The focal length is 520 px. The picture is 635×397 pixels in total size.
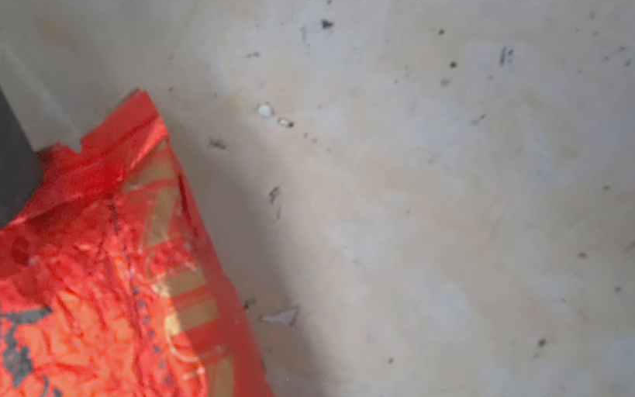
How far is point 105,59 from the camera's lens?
0.139m

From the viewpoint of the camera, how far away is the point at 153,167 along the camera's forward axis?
3.61 inches

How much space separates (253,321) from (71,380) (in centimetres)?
4.4

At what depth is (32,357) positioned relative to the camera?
0.080 meters

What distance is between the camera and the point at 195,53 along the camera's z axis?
0.448 ft

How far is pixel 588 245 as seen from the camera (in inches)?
4.51

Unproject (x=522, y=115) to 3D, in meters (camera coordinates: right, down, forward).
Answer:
(0.039, -0.015, 0.124)

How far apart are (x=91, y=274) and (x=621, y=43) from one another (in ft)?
0.369

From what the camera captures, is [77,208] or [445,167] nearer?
[77,208]

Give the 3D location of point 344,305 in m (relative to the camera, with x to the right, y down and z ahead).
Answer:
(0.005, 0.022, 0.114)

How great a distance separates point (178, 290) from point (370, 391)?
46mm

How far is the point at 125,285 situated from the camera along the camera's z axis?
0.084 m

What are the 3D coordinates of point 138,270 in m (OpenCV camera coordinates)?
(-0.031, 0.011, 0.085)

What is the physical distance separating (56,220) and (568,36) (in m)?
0.109

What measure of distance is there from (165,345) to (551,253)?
7.6 cm

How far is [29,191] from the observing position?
0.083 metres

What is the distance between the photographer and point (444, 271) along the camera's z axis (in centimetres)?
11.5

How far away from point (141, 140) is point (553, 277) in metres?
0.082

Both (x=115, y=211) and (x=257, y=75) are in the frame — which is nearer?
(x=115, y=211)

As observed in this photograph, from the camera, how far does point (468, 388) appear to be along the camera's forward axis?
10.7 cm
